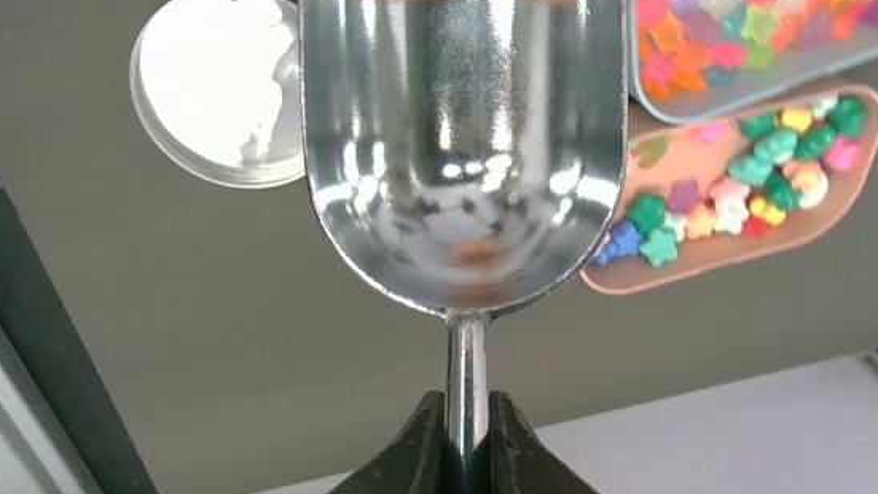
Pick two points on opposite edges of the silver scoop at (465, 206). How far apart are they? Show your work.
Physical span ~ 5.6 cm
Endpoints: (314, 206), (614, 206)
Apparent span = 614 - 314 = 300 px
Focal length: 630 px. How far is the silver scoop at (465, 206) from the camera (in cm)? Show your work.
Depth = focal length * physical span / apparent span = 630 * 5.6 / 300 = 11.8 cm
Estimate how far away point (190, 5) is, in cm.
24.4
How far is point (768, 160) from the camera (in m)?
0.37
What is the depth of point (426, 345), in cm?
40.8
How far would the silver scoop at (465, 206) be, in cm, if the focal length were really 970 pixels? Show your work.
Depth = focal length * physical span / apparent span = 970 * 5.6 / 300 = 18.1 cm
